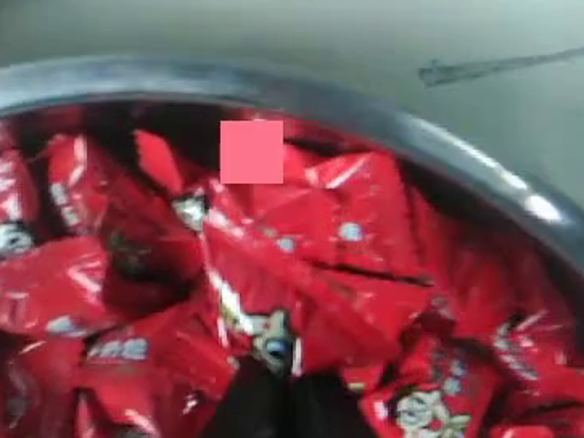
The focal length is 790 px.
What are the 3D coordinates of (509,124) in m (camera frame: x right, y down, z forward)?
(0.047, -0.021, 0.173)

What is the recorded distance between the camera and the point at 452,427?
169mm

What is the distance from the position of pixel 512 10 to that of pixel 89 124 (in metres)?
0.090

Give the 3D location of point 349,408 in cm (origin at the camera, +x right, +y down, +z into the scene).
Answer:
(0.7, 2.3, 9.8)

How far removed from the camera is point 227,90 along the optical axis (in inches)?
5.36

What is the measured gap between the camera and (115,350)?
163 millimetres

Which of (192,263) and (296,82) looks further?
(192,263)

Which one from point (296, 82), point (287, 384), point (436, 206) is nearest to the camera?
point (287, 384)

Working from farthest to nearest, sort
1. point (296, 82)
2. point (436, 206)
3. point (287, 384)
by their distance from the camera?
point (436, 206), point (296, 82), point (287, 384)

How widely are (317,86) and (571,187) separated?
72 millimetres

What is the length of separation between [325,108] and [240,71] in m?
0.016

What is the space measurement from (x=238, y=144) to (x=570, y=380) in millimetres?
82

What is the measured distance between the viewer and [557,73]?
0.169 meters

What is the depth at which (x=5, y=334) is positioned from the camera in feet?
0.552

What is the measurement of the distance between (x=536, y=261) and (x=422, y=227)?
0.073 feet

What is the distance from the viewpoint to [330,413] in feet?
0.317

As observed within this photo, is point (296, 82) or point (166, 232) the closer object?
point (296, 82)

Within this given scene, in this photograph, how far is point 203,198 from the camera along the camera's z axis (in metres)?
0.158

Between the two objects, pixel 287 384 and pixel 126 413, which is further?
pixel 126 413

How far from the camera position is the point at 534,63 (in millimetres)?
169

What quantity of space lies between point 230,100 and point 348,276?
0.045m

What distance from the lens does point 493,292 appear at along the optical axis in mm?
158

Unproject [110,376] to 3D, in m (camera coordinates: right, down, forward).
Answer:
(-0.036, 0.031, 0.159)
